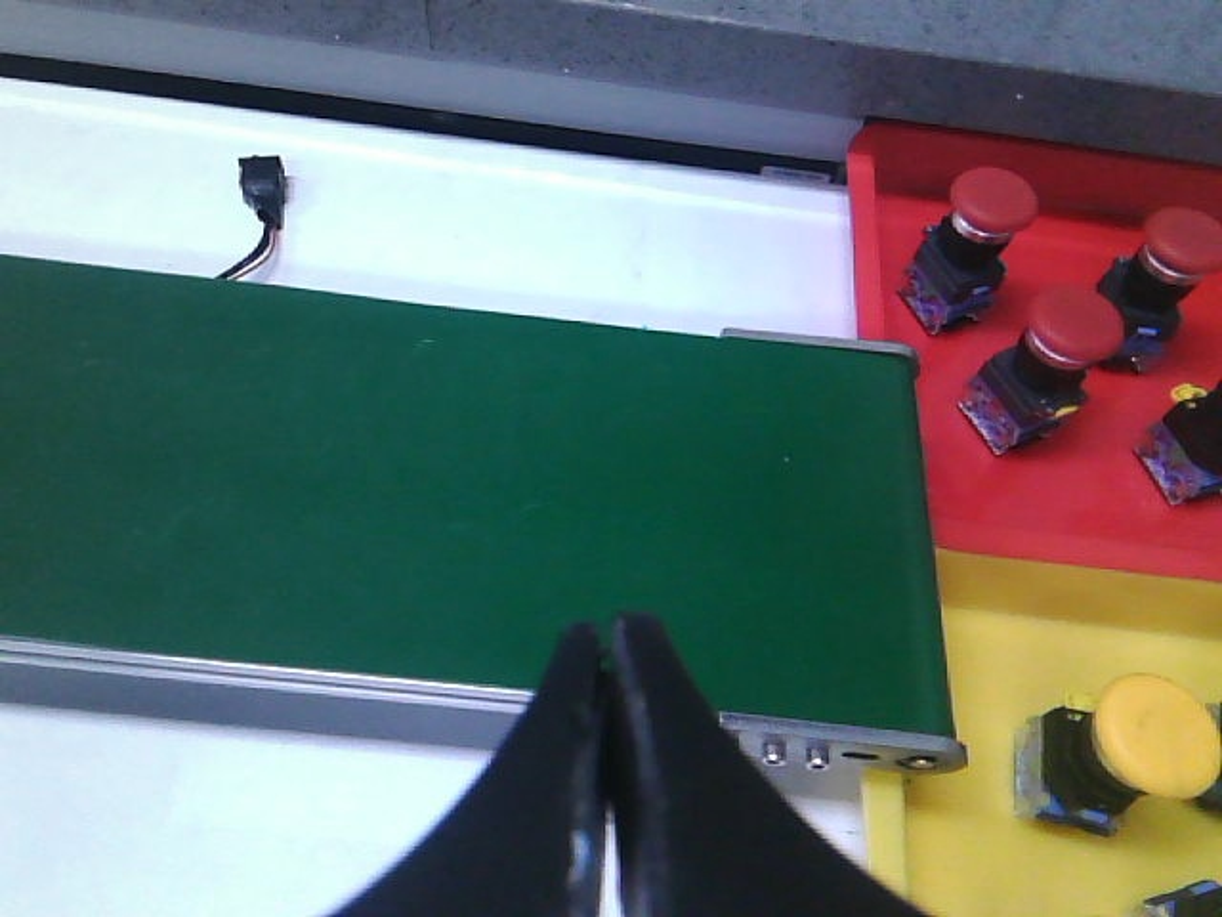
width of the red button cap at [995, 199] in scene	0.035 m
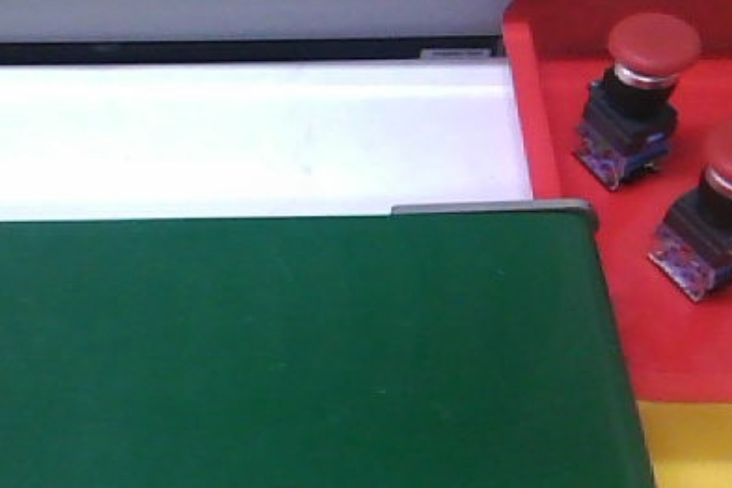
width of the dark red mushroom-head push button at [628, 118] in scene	0.040 m
